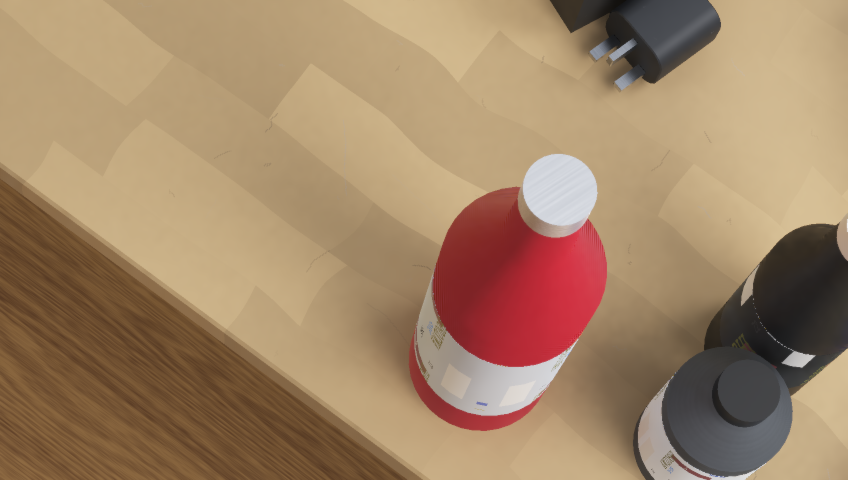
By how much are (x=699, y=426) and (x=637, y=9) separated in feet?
0.834

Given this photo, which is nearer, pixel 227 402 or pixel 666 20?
pixel 666 20

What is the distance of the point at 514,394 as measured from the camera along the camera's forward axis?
105.6cm

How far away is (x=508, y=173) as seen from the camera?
1.181 meters

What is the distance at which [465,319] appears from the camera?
0.960 meters

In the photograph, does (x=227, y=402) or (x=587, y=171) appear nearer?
(x=587, y=171)

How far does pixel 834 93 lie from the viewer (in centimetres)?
121.0

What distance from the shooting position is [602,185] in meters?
1.183

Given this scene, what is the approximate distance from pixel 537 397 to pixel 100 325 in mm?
813

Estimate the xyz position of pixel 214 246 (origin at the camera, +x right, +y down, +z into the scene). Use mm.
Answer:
(-112, 3, 1155)

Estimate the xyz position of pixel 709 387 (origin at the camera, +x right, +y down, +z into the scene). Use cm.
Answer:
(13.7, 7.1, 103.4)

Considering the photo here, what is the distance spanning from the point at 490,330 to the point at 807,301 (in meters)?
0.157

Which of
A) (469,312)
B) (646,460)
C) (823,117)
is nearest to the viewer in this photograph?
(469,312)

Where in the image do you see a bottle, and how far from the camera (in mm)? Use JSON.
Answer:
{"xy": [509, 297], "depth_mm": 935}

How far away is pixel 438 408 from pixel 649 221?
0.162 m

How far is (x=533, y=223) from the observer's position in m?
0.867

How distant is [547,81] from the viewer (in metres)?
1.198

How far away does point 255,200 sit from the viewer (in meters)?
1.164
